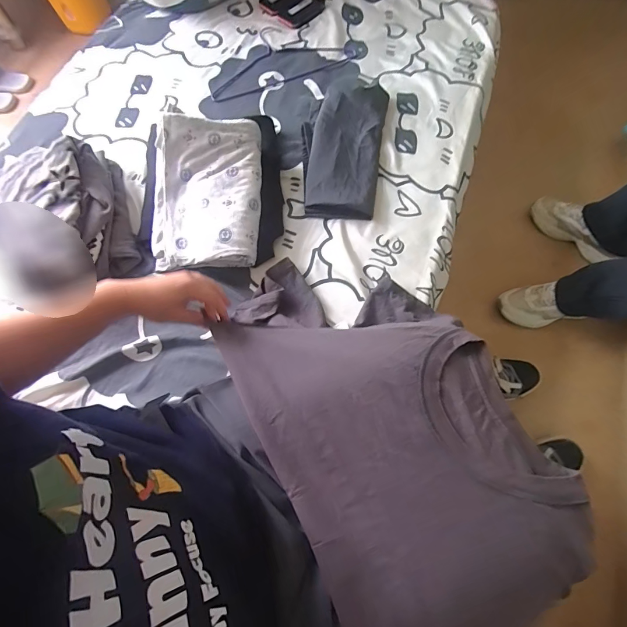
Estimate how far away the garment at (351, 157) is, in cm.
75.4
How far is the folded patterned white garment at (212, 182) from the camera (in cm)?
66.5
